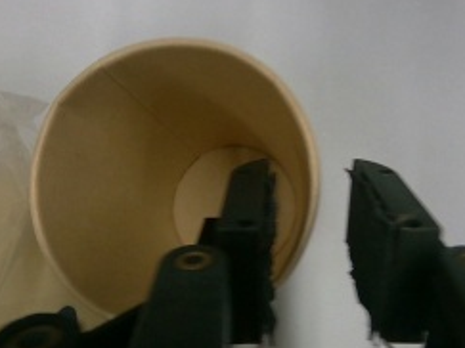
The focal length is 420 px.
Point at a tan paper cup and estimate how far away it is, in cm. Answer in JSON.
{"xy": [177, 109], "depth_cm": 14.5}
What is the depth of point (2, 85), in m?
0.207
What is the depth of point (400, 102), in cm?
18.3
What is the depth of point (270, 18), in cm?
19.6
